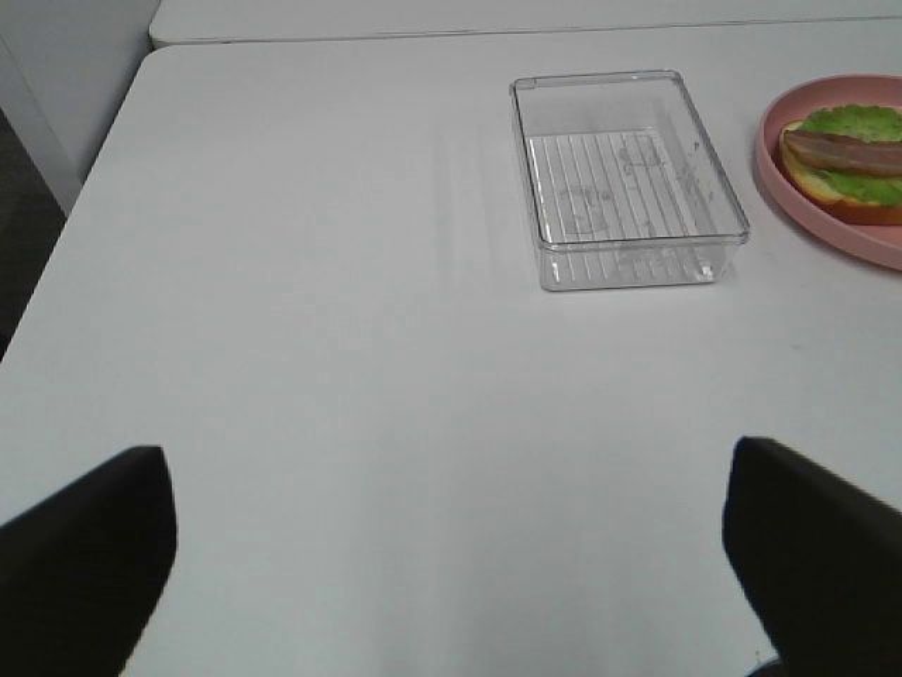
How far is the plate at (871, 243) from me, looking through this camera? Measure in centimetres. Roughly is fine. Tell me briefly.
The plate at (871, 243) sits about 46 centimeters away.
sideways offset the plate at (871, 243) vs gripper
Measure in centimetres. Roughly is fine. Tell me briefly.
Roughly 28 centimeters to the right for the plate at (871, 243).
